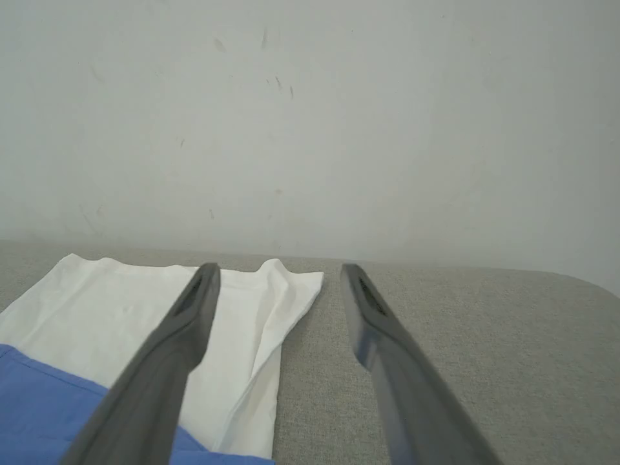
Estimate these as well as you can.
Please verify whether the lens is less than 30 millimeters from pixel (413, 400). Yes or no?
No
depth of pixel (448, 445)
(Unit: millimeters) Just the number.
58
Measured from the camera, is pixel (282, 141) farther than pixel (320, 47)? Yes or no?
Yes
